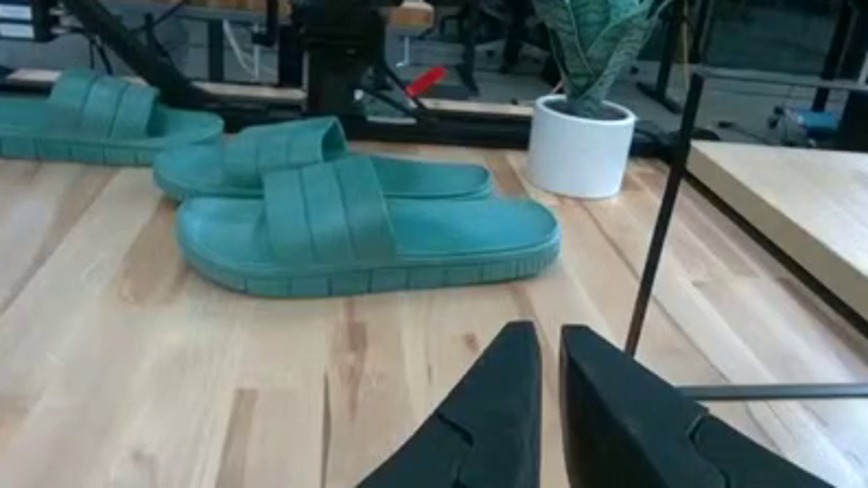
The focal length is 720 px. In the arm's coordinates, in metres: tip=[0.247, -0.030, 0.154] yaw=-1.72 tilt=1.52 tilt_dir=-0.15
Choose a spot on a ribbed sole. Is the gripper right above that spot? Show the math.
Ribbed sole: at (396, 279)
Spot straight below the gripper: below the image
Gap right in the image ~ -0.057 m
Gap up in the image ~ 0.317 m
Image right, in the arm's axes = (cos(yaw), sin(yaw)) = (cos(-1.72), sin(-1.72)) = (-0.149, -0.989)
Image up, in the arm's axes = (-sin(yaw), cos(yaw)) = (0.989, -0.149)
Move = gap right * image right + gap up * image up = -0.057 * (-0.149, -0.989) + 0.317 * (0.989, -0.149) = (0.322, 0.009) m
Target = tip + move = (0.247, -0.030) + (0.322, 0.009) = (0.569, -0.021) m
Length of the move = sqrt(0.322**2 + 0.009**2) = 0.322 m
Lined up (within 0.02 m)? 0.322 >= 0.02, so no
